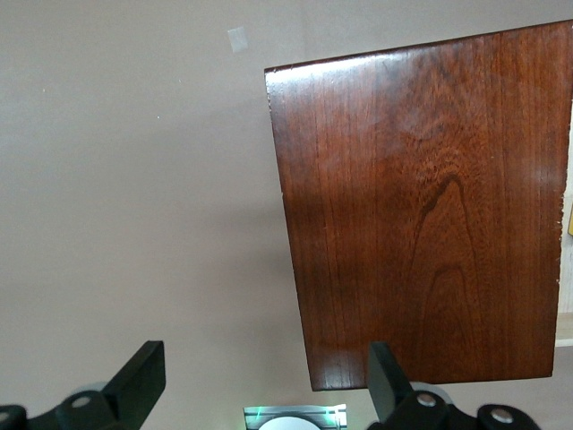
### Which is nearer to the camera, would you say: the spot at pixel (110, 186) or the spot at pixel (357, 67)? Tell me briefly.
Closer: the spot at pixel (357, 67)

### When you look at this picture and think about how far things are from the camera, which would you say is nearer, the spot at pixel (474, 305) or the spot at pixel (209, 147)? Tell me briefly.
The spot at pixel (474, 305).

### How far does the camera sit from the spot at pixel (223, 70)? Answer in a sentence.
I'd say 49.9 cm.

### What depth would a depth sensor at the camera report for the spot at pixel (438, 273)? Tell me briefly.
Around 33.9 cm.

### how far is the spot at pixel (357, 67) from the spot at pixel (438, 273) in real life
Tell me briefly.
Approximately 20.8 cm.

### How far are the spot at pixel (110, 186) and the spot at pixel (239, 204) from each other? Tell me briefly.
Approximately 21.4 cm.

